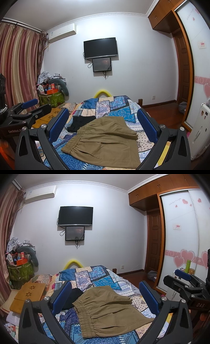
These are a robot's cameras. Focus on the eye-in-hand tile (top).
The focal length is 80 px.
Out of the spot at pixel column 67, row 125 and the pants located at column 105, row 141, the one further from the camera is the spot at pixel column 67, row 125.
The additional distance from the camera to the spot at pixel column 46, row 101, beyond the spot at pixel column 98, row 118, is 3.0 ft.
The z-distance from the camera to the spot at pixel column 54, row 31 is 5.2 ft.
Looking through the camera, the spot at pixel column 92, row 77 is about 5.9 ft away.
The camera depth at the spot at pixel column 58, row 71 is 6.2 ft.
